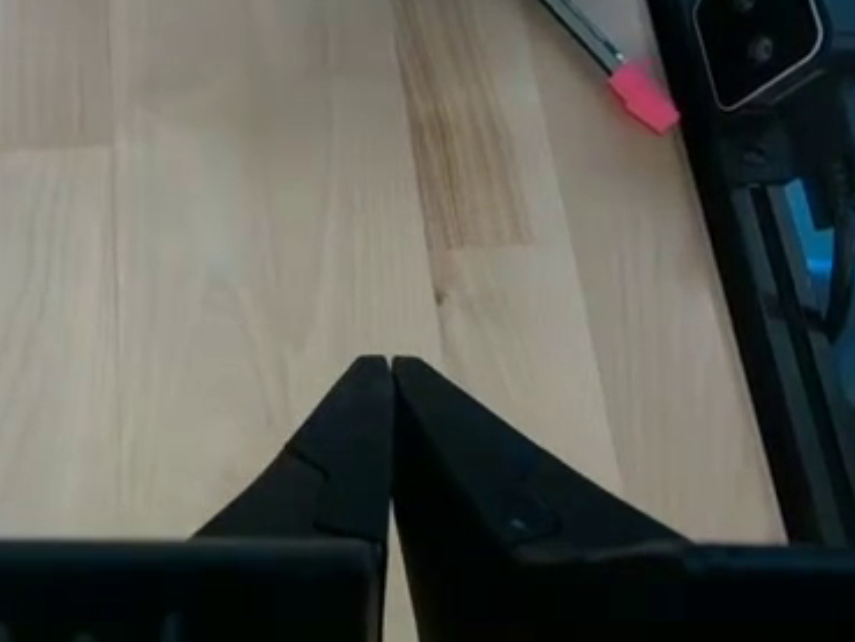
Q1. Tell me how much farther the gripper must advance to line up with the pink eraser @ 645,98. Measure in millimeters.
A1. 163mm

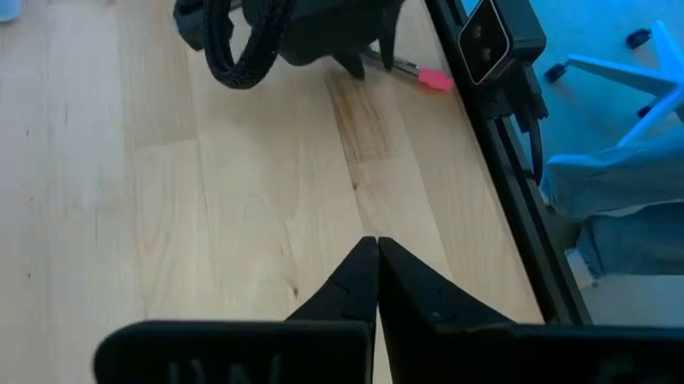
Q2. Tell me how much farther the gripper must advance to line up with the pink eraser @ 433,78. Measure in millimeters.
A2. 174mm

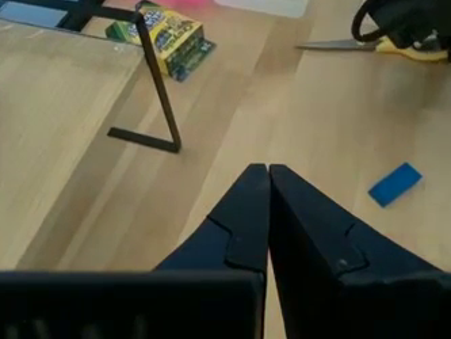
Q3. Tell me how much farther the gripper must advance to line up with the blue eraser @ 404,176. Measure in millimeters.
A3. 272mm

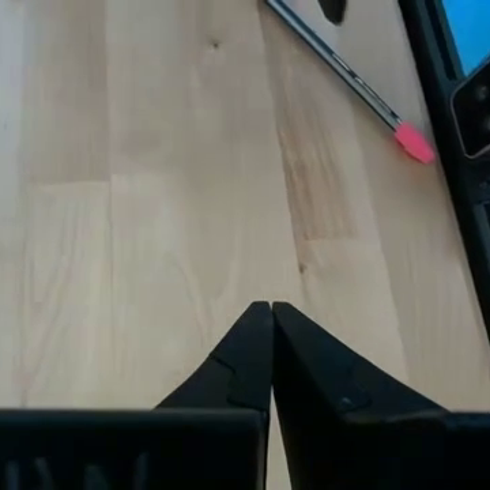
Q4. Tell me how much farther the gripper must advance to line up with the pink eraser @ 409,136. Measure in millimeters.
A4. 167mm

